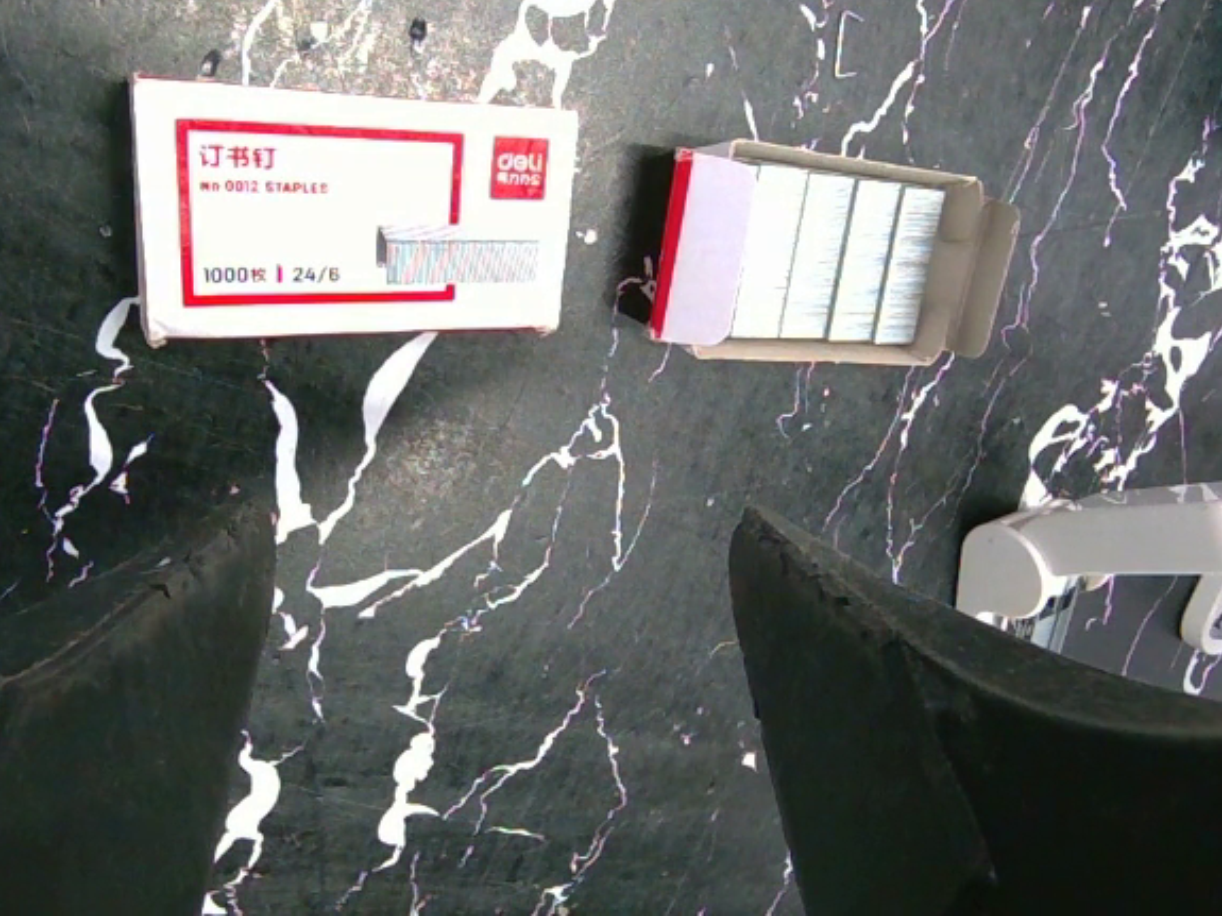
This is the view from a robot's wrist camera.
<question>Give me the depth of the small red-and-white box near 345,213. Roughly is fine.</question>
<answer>about 14 cm</answer>
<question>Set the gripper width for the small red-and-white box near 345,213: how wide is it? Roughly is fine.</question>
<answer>about 4 cm</answer>
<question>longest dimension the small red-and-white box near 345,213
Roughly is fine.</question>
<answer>about 7 cm</answer>
